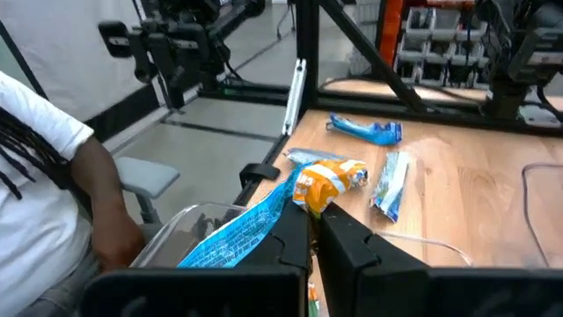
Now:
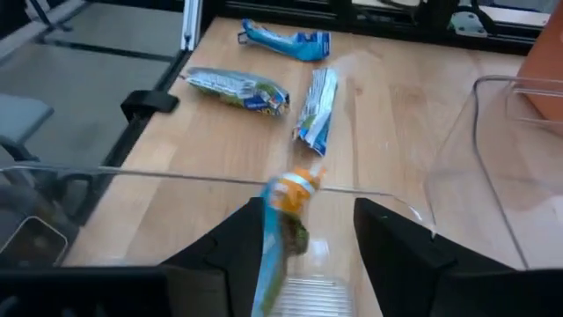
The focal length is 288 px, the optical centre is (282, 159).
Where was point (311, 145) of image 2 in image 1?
[385, 212]
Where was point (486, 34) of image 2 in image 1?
[559, 124]
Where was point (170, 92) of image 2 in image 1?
[274, 165]
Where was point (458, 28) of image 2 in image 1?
[528, 119]
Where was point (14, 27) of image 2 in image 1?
[148, 112]
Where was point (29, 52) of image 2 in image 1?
[156, 129]
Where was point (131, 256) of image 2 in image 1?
hidden
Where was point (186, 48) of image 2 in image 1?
[285, 133]
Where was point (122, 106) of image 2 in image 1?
[240, 174]
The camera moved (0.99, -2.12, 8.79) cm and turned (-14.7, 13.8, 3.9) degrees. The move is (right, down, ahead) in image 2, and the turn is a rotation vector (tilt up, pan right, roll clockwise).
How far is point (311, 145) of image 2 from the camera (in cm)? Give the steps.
Same point in image 1: (385, 212)
Lens distortion: small
Without the rotation = (385, 212) rotated by (14.7, -13.8, -3.9) degrees = (311, 132)
Disparity in y = 132 - 145 = -13 px
Pixels from centre = 132 - 159 = -27 px
Depth = (focal length * move down - pixels from centre * move ahead) / disparity = (288 * (-2.12) - (-27) * 8.79) / (-13) = (-610.56 - (-237.33)) / (-13) = -373.23 / (-13) = 28.7 cm
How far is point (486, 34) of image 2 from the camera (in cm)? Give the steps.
Same point in image 1: (559, 124)
Lens distortion: small
Without the rotation = (559, 124) rotated by (14.7, -13.8, -3.9) degrees = (457, 43)
Disparity in x = 457 - 486 = -29 px
Pixels from centre = 457 - 282 = 175 px
Depth = (focal length * move right - pixels from centre * move ahead) / disparity = (288 * 0.99 - 175 * 8.79) / (-29) = (285.12 - 1538.25) / (-29) = -1253.13 / (-29) = 43.2 cm
